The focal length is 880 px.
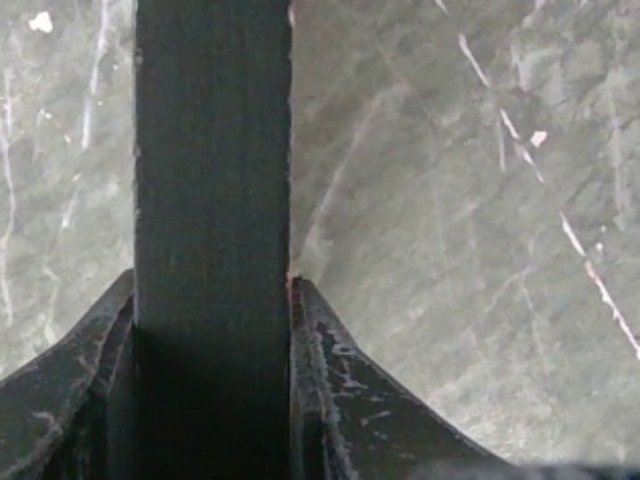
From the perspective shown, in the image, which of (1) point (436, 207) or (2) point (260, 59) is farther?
(1) point (436, 207)

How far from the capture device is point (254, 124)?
0.107m

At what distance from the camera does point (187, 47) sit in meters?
0.104

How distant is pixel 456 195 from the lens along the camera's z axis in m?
0.439

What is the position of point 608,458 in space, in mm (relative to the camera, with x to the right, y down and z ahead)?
(144, 109, 456)

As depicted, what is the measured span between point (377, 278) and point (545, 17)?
0.152 metres

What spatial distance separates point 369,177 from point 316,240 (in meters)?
0.042

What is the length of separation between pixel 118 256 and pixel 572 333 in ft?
0.767

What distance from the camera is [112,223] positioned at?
1.496ft

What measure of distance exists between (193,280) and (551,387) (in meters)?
0.369

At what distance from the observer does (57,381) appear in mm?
96

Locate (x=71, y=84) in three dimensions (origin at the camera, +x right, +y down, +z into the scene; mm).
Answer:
(-131, -82, 448)

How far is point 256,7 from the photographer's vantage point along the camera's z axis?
0.104 meters

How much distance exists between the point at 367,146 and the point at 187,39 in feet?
1.112

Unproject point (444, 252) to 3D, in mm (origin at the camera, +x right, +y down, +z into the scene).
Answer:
(61, 5, 444)

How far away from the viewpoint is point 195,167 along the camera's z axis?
0.350 ft

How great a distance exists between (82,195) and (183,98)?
0.367 m

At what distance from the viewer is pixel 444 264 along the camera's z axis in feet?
1.458

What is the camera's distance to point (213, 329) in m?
0.111
